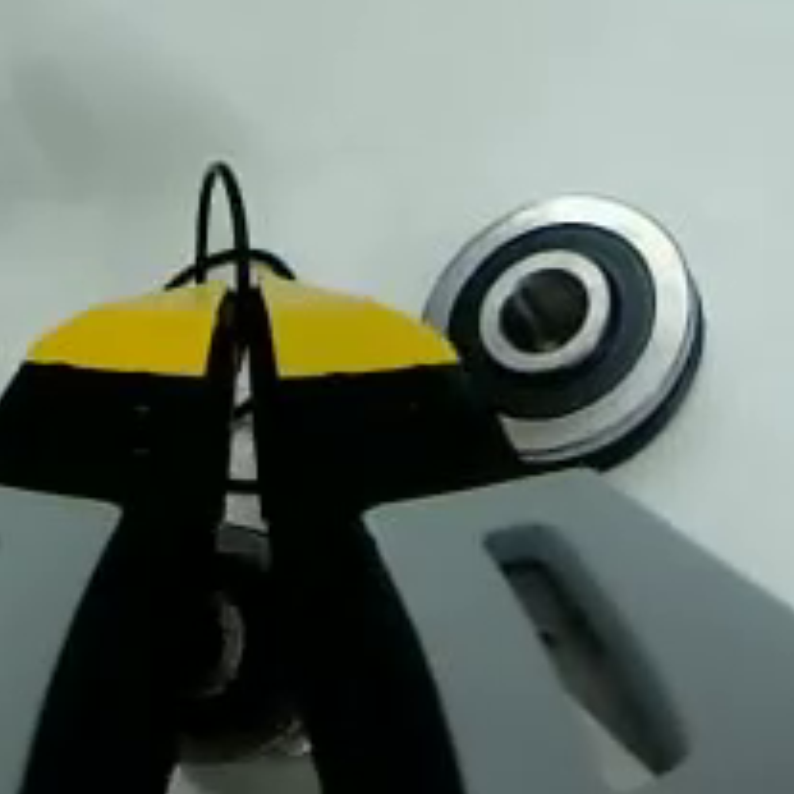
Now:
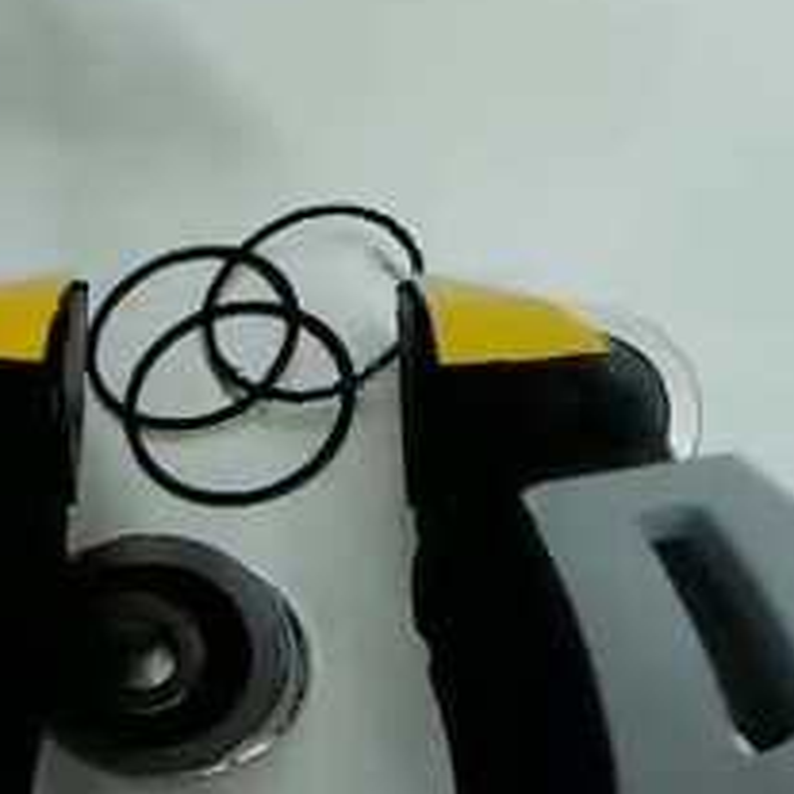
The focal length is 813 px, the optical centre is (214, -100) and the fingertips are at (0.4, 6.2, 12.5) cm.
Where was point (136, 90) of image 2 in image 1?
[139, 131]
